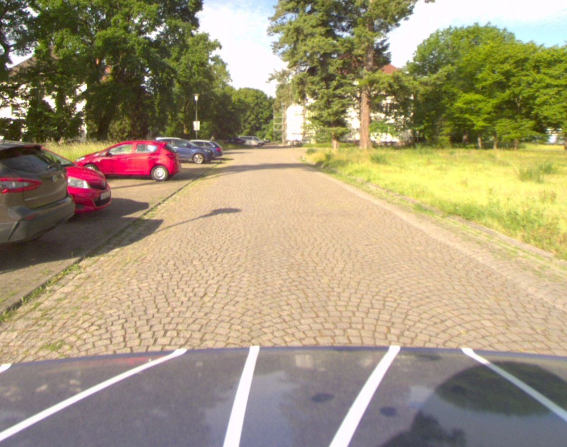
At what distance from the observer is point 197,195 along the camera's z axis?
12138 millimetres

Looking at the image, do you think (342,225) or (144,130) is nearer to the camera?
(342,225)

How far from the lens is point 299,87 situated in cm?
3609

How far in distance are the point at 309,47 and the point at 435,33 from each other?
1454 inches

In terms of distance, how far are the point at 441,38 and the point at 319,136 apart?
23727mm

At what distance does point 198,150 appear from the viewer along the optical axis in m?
24.6

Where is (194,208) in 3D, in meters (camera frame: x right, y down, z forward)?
(-2.16, -0.35, 9.89)

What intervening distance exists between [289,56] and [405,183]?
2751 centimetres

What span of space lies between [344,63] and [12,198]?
3548cm

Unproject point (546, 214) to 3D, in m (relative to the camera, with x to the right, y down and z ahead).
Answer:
(5.26, -0.24, 8.87)

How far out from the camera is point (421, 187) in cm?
1198

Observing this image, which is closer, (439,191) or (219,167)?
(439,191)

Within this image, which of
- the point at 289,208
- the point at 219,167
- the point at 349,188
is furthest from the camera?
the point at 219,167

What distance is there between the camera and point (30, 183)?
5.03m

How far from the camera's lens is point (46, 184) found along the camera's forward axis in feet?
17.1

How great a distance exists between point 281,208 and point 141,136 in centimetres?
5983

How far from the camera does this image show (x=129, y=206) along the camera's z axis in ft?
33.3

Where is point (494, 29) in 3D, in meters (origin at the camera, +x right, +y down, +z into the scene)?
(29.05, -26.62, 55.26)

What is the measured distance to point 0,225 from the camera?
4642 mm

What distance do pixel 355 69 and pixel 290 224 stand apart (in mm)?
34911

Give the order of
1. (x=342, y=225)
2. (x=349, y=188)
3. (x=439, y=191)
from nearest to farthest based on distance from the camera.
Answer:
1. (x=342, y=225)
2. (x=439, y=191)
3. (x=349, y=188)

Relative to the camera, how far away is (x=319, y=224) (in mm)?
7959

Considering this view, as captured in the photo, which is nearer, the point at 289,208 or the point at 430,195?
the point at 289,208
